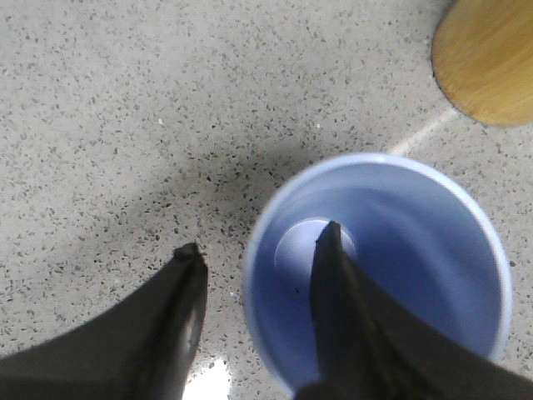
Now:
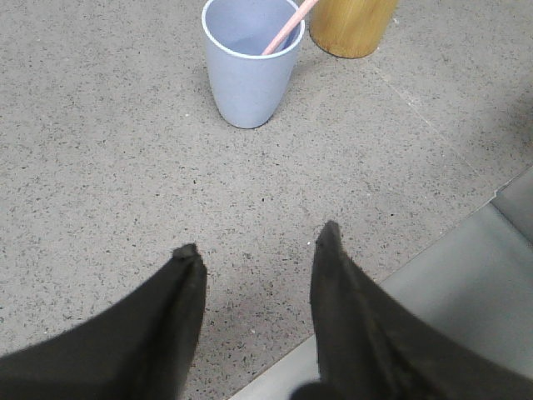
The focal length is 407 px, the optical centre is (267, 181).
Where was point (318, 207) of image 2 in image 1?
out of view
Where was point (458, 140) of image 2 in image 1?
out of view
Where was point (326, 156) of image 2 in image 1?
hidden
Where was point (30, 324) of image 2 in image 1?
out of view
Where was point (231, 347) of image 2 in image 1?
out of view
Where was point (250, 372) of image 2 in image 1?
out of view
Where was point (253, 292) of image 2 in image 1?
out of view
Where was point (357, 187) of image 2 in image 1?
out of view
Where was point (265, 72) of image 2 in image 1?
out of view
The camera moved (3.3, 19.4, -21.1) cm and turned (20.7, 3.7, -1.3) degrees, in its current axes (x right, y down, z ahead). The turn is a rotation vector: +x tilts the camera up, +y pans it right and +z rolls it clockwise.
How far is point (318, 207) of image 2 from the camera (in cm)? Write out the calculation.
Match in image 1: out of view, so can't triangulate
Depth by eye ≈ 35.9 cm
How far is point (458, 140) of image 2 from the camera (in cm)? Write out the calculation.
Match in image 1: out of view, so can't triangulate
Depth by eye ≈ 41.1 cm
